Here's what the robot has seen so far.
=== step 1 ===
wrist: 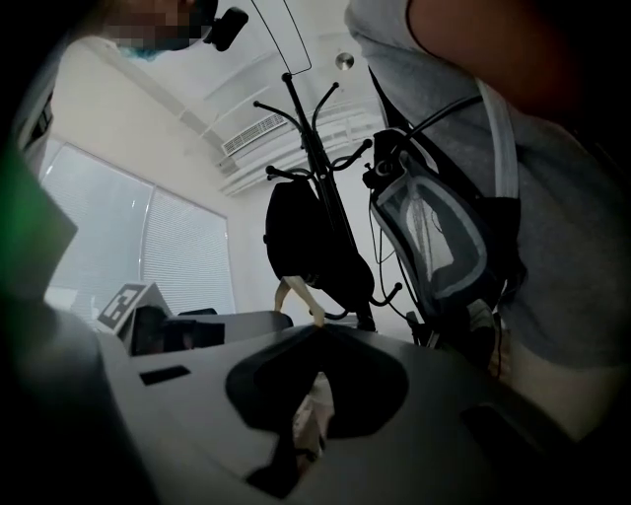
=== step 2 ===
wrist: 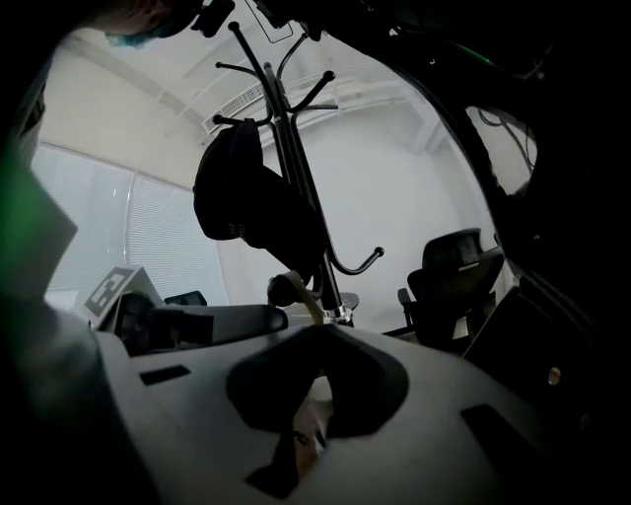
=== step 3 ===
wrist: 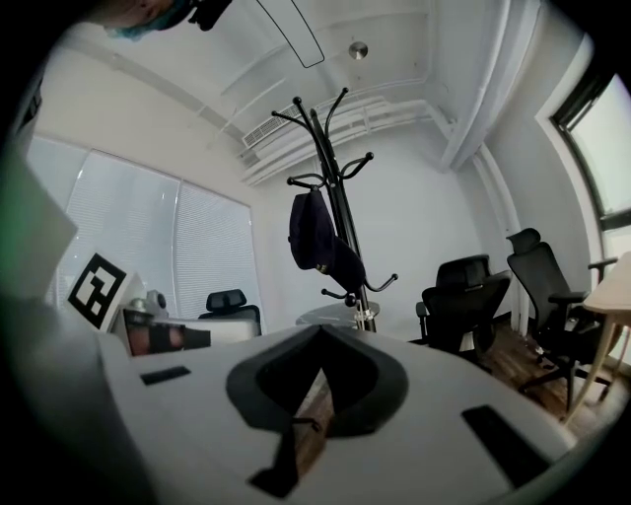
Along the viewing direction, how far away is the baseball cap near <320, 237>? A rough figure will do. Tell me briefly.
Somewhere near 32 centimetres.

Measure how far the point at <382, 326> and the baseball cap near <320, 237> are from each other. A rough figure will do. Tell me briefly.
Somewhere around 171 centimetres.

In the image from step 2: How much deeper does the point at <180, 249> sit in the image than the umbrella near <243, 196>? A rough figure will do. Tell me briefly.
111 centimetres, approximately.

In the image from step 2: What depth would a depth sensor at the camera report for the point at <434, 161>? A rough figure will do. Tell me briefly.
Estimated at 137 centimetres.

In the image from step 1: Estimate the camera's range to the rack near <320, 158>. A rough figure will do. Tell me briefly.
34 centimetres from the camera.

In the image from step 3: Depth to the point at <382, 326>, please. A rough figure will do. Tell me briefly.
Depth: 155 centimetres.

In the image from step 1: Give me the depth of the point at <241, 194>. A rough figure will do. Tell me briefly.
Roughly 237 centimetres.

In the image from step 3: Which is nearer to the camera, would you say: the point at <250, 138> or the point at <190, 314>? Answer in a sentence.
It's the point at <190, 314>.

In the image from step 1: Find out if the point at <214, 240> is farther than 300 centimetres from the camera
No.

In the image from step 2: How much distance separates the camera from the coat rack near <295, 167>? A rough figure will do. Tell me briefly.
23 centimetres.

